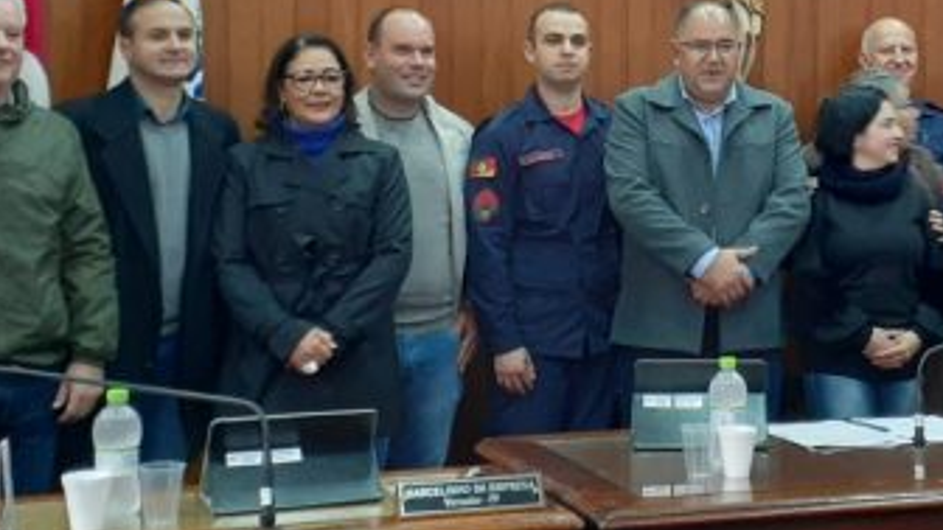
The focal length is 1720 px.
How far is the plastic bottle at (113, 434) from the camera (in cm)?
246.9
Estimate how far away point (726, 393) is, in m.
2.939
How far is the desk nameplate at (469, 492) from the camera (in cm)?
252.0
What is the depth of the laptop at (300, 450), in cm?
253.3
